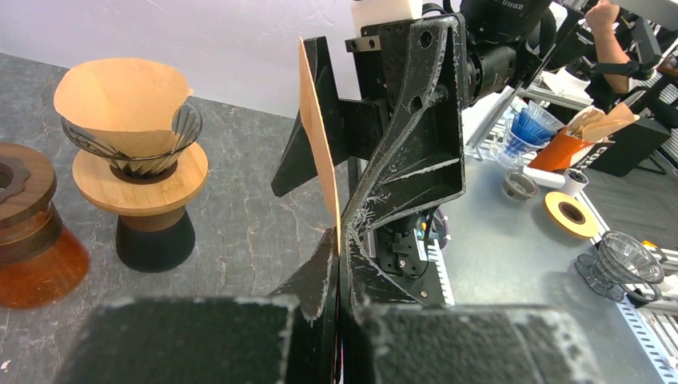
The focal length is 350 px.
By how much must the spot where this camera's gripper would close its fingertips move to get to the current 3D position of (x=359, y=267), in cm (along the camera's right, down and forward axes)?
(0.6, 0.2, -5.3)

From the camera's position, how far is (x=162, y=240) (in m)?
0.394

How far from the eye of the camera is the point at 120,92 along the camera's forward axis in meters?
0.323

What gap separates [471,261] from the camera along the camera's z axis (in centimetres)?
58.4

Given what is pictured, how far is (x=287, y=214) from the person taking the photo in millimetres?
542

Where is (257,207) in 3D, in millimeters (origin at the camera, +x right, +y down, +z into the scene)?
(-134, 23, 535)

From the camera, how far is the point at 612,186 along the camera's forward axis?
8.503 ft

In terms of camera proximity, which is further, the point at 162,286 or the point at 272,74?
the point at 272,74

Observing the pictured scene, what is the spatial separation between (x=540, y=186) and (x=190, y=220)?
29.01 inches

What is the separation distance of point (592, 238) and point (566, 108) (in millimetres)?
727

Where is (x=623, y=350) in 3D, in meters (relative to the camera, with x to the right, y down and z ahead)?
(0.444, 0.251, 0.545)

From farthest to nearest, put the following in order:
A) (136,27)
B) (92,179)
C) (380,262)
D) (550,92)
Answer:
(550,92)
(136,27)
(380,262)
(92,179)

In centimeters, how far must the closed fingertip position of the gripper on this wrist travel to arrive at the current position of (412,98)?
8.5

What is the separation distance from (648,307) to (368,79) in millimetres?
702

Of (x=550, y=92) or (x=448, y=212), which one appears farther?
(x=550, y=92)

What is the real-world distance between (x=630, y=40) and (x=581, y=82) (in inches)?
8.18

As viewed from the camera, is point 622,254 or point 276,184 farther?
point 622,254

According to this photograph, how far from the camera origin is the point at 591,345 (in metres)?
0.533

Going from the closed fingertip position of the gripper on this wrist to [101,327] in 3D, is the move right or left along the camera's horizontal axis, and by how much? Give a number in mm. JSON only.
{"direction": "left", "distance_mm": 21}

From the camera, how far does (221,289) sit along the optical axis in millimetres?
430

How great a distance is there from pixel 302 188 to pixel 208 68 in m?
0.333

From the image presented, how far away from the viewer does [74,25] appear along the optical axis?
623 mm

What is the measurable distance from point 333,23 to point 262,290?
19.35 inches

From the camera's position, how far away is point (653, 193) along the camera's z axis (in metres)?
2.717

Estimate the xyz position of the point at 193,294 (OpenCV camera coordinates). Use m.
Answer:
(-0.182, 0.123, 0.415)

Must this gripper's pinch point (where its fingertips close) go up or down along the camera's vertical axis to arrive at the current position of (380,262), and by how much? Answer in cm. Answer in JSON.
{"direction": "down", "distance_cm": 8.4}

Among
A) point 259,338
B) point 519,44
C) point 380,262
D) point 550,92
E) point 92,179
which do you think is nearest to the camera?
point 259,338
